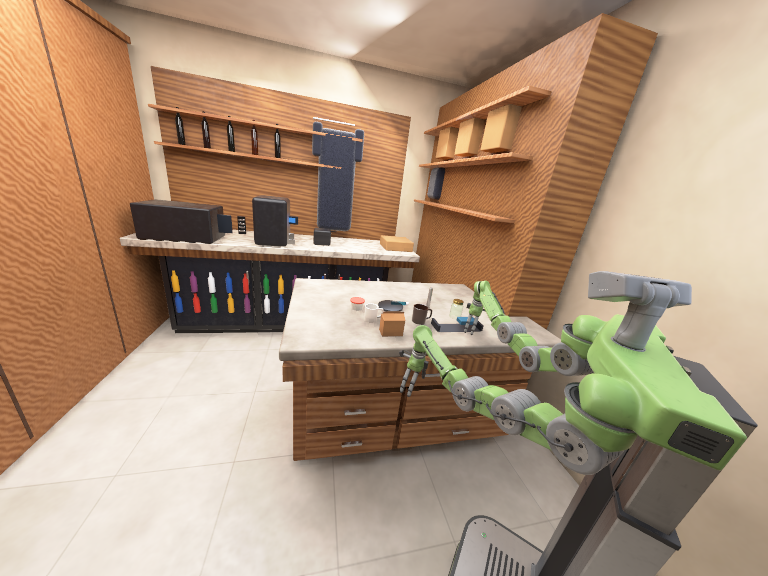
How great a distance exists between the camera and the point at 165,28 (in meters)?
2.386

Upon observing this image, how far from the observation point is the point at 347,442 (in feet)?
5.180

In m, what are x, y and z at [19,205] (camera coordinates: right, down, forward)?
(-2.025, -0.458, 1.498)

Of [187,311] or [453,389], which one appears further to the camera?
[187,311]

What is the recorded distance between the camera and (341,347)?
1314 millimetres

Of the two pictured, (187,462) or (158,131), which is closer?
(187,462)

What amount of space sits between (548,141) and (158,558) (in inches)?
115.31

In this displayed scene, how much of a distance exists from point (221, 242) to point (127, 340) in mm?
1182

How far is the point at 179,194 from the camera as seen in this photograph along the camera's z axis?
9.334 ft

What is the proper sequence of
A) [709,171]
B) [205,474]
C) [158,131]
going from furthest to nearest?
1. [158,131]
2. [205,474]
3. [709,171]

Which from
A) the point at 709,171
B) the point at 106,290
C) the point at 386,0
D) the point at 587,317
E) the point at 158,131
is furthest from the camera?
the point at 158,131

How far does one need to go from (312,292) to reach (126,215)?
1.904 meters

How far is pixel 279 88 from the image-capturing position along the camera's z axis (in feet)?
8.912

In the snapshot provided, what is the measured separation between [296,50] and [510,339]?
3256 millimetres

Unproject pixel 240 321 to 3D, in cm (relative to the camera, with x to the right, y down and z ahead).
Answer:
(-151.4, 35.4, 284.5)

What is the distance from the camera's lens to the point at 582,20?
5.819ft

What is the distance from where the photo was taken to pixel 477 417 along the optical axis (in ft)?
5.782

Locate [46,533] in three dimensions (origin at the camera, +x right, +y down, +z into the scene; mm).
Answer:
(-1570, 1142, 1254)

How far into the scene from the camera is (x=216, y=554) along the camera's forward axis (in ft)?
4.119

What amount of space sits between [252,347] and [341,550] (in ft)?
6.374

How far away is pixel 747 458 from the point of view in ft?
3.601

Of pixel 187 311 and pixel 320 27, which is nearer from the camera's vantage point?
pixel 320 27

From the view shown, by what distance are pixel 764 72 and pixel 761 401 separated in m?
1.317
